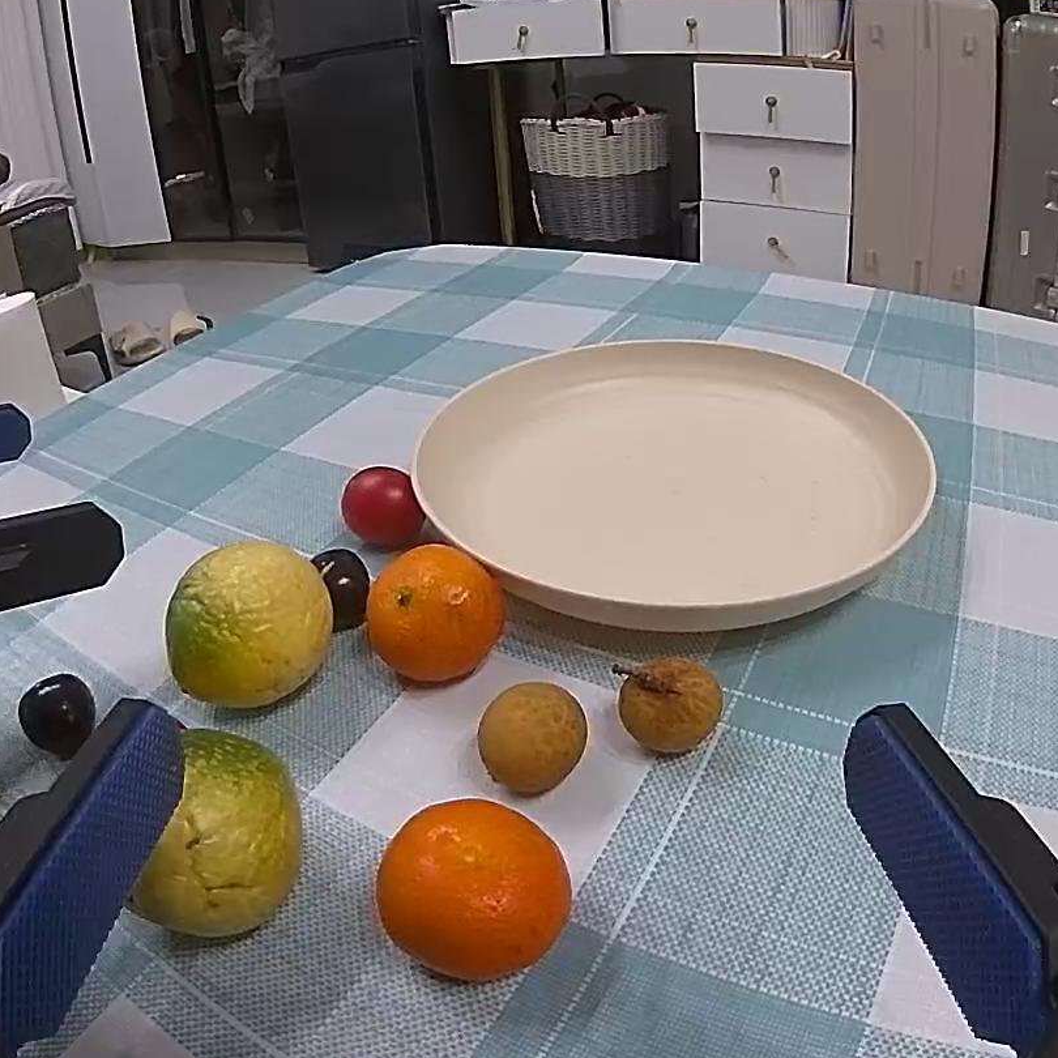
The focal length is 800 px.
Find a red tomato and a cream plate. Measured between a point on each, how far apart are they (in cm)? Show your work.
Red tomato: at (379, 499), depth ≈ 28.6 cm
Cream plate: at (669, 487), depth ≈ 31.2 cm
Difference in the image plane ≈ 10.9 cm
Depth difference = 31.2 - 28.6 = 2.6 cm
Distance = √(difference in the image plane² + depth difference²) = √(10.9² + 2.6²) = 11.2 cm
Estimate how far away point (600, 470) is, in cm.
32.7
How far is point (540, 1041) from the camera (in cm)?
13.9
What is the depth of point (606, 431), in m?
0.35
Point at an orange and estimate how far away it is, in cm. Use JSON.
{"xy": [473, 888], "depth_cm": 14.2}
